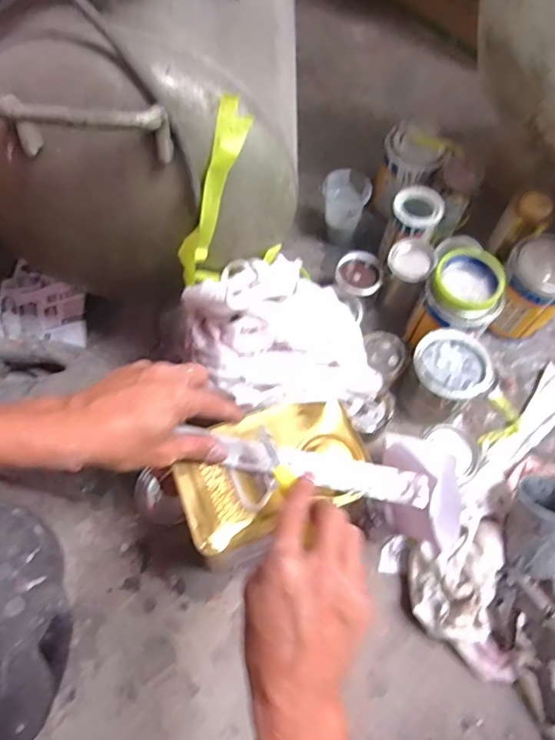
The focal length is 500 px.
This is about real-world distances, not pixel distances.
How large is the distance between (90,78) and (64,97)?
0.025m

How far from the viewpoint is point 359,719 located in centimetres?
58.4

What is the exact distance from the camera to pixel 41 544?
0.334 m

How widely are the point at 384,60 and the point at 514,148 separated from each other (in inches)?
16.05

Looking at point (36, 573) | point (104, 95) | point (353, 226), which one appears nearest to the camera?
point (36, 573)

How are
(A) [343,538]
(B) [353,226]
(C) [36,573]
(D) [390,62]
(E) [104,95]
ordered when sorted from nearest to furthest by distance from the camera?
(C) [36,573]
(A) [343,538]
(E) [104,95]
(B) [353,226]
(D) [390,62]

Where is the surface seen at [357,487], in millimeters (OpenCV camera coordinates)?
(70, 104, 446)

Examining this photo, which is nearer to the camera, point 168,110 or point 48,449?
point 48,449

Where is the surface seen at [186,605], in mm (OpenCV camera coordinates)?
(-113, 292, 626)

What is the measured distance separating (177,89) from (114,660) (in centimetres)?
61.5

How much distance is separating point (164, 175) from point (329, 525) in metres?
0.328

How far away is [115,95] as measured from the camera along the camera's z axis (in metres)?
0.390

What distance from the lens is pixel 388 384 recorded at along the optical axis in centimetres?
70.7

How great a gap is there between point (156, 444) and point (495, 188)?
0.942m

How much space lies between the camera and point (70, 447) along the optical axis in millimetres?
346

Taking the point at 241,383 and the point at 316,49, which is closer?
the point at 241,383

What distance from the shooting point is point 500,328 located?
79.3cm

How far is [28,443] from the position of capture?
0.331 m

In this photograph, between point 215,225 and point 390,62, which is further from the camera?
point 390,62

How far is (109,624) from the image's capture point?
0.621m

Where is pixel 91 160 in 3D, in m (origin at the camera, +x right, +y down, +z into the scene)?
(-0.161, -0.181, 0.437)

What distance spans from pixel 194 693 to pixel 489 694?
13.67 inches

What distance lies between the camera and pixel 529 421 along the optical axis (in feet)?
2.460
